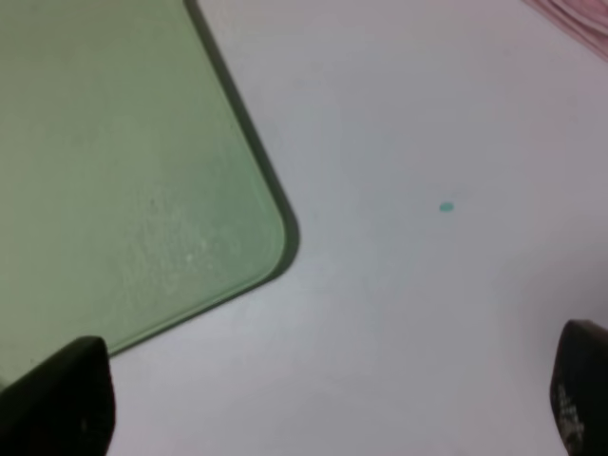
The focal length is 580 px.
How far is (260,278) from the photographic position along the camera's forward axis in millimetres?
402

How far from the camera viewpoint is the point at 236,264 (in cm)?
40.7

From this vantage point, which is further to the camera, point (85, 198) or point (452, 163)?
point (85, 198)

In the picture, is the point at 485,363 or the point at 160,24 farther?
the point at 160,24

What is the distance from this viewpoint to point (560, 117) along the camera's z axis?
1.179 feet

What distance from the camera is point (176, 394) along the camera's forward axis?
0.415 m

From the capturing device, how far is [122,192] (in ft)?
1.419

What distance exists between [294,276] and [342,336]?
0.052 meters

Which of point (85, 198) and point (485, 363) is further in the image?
point (85, 198)

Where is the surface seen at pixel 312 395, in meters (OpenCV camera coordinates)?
(0.006, 0.115, 0.391)

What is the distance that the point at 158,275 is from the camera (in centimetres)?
42.1

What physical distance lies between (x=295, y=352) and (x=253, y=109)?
17.3 centimetres

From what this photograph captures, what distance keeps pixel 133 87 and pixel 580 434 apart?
0.407 metres

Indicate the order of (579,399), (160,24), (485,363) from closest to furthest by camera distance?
(579,399) → (485,363) → (160,24)

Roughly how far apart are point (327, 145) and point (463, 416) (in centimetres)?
19.6

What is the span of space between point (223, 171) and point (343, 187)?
0.088 m

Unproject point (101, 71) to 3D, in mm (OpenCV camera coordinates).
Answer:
(-153, -116, 443)

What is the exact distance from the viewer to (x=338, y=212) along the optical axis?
0.392m

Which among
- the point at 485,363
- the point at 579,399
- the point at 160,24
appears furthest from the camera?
the point at 160,24

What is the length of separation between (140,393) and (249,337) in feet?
0.306

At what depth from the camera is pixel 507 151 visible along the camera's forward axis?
1.200 feet

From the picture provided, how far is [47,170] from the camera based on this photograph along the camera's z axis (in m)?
0.450

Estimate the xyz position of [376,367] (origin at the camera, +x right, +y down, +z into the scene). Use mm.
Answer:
(48, 94, 381)
